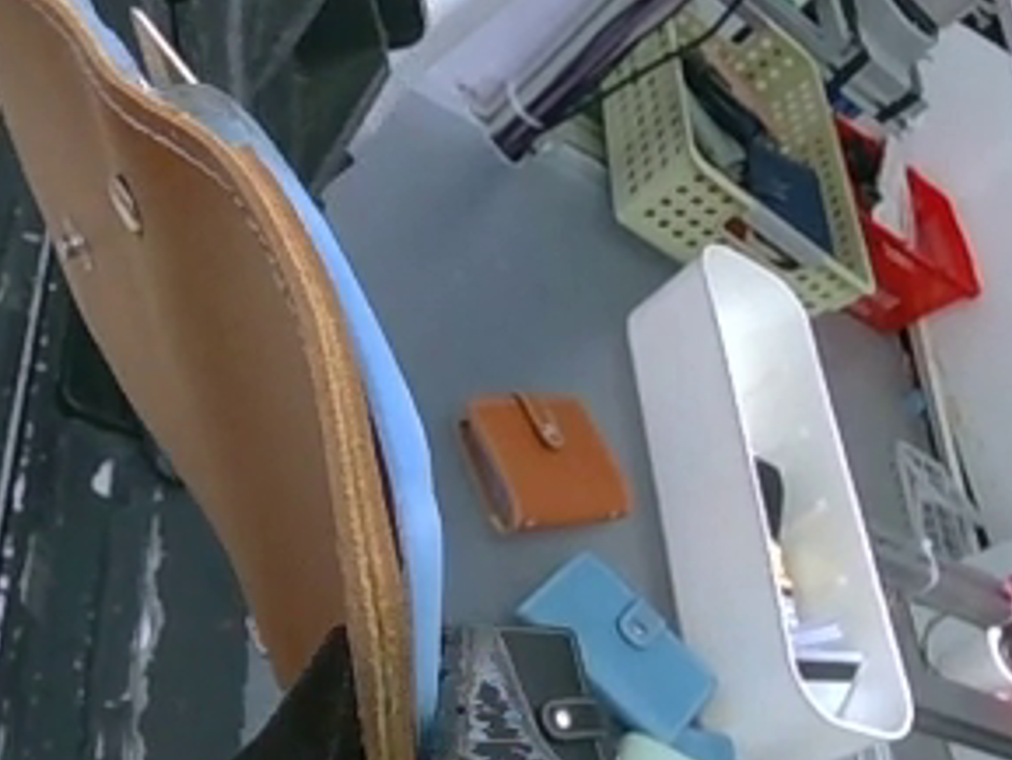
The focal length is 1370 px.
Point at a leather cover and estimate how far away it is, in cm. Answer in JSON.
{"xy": [656, 684], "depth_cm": 71.9}
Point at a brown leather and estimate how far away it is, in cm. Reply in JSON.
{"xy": [544, 471], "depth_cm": 76.6}
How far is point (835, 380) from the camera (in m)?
2.94
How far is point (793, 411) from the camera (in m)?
0.90
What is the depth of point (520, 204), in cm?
92.8
